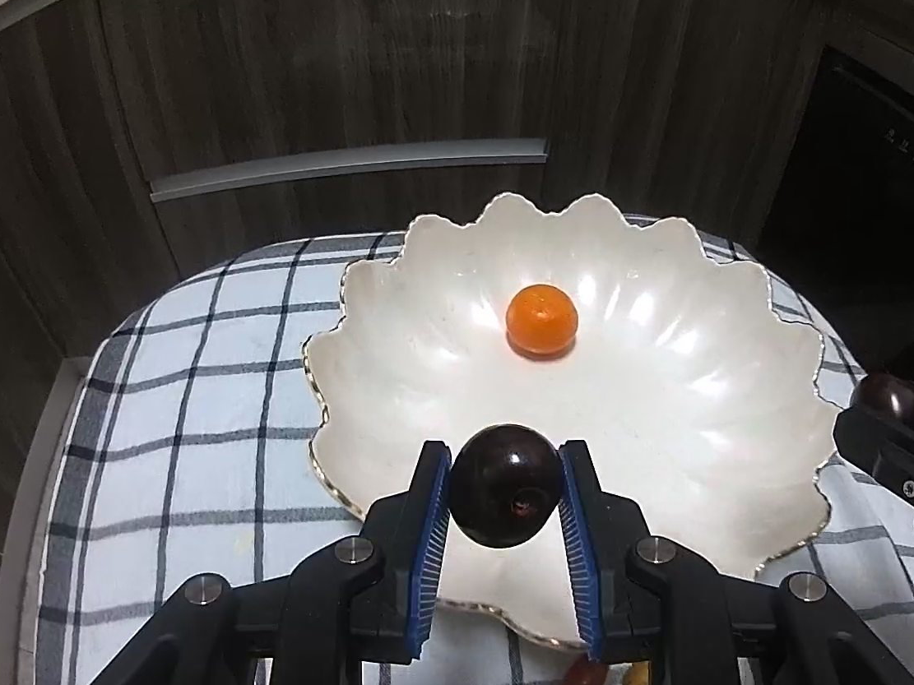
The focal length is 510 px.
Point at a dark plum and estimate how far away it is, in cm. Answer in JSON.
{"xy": [507, 479], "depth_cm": 10.5}
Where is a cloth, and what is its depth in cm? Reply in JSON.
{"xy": [182, 474], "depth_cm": 24.6}
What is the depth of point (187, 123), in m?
0.537
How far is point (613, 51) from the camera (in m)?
0.582
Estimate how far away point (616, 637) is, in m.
0.061
